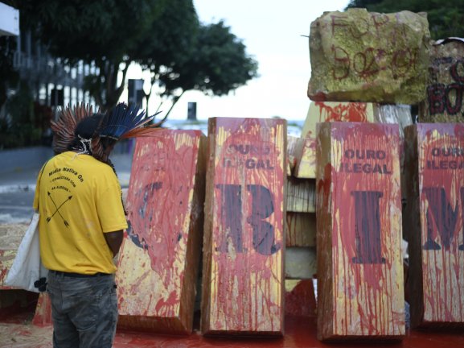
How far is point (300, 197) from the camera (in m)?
5.180
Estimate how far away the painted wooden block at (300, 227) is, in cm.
523.8
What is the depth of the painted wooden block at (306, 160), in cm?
510.2
